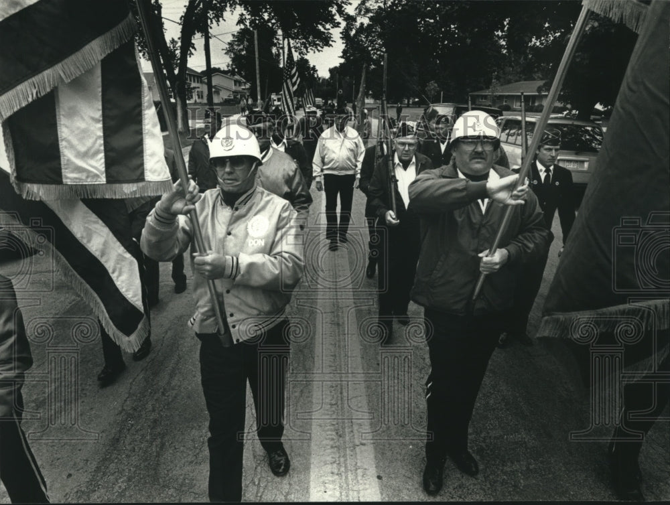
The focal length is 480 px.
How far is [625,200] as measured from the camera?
66.6 inches

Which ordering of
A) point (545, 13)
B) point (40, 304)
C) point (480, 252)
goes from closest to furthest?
point (480, 252), point (40, 304), point (545, 13)

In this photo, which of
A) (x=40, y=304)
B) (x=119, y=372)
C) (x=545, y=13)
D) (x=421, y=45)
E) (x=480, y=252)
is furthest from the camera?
(x=421, y=45)

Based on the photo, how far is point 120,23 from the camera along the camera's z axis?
2355 mm

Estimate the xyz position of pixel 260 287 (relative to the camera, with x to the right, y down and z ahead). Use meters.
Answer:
(-0.38, 0.18, 2.42)

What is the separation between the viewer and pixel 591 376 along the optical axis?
216 centimetres

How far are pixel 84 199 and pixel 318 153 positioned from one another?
5055 mm

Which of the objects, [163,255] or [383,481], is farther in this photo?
[383,481]

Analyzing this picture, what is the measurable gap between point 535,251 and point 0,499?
3291 mm

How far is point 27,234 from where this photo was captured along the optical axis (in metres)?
2.92

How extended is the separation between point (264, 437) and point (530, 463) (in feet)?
5.46

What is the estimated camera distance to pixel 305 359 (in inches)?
169

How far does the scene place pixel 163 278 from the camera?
6402mm

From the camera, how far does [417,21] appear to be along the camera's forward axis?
1152cm

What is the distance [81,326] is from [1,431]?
2.98 meters

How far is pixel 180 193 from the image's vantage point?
224 cm

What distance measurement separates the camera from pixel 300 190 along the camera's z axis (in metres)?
5.00

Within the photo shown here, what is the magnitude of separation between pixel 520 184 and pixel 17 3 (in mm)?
2519

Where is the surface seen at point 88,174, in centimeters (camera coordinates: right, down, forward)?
(-132, -42, 257)

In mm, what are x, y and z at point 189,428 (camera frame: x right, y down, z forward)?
(-1003, 1216, 3330)

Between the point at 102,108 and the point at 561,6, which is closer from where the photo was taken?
the point at 102,108

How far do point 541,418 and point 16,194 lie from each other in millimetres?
3800

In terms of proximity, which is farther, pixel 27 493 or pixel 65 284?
pixel 65 284
